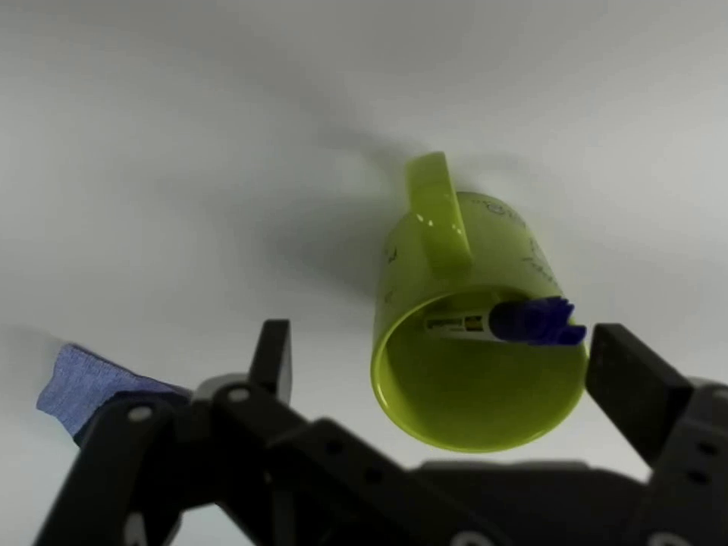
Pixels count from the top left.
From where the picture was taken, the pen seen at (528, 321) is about 19.7 cm away.
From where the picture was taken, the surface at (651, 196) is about 29.0 cm away.
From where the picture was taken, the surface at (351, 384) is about 36.7 cm away.
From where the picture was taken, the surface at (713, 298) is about 31.9 cm away.
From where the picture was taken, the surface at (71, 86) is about 27.5 cm away.
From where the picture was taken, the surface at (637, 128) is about 27.3 cm away.
